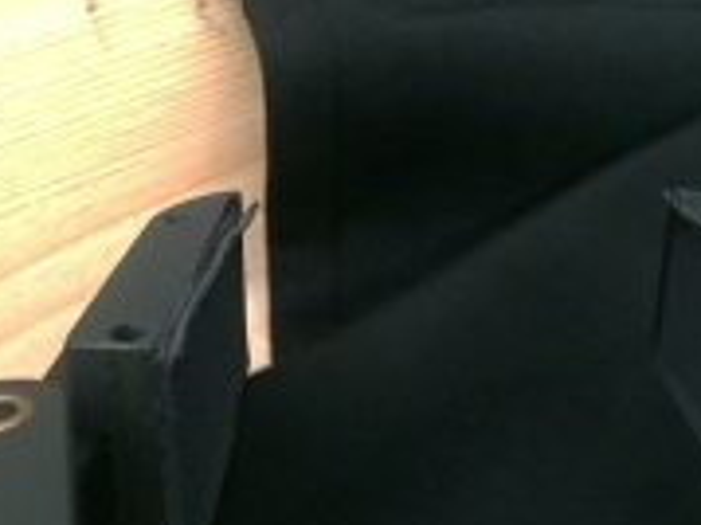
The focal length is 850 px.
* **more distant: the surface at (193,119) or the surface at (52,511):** The surface at (193,119).
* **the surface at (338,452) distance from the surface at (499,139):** 6.7 cm.
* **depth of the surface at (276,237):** 14.4 cm.
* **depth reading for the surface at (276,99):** 15.5 cm.
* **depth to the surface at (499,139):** 15.2 cm.
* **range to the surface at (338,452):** 11.4 cm.
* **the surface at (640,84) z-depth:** 15.9 cm.
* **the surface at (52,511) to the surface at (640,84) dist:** 13.6 cm.
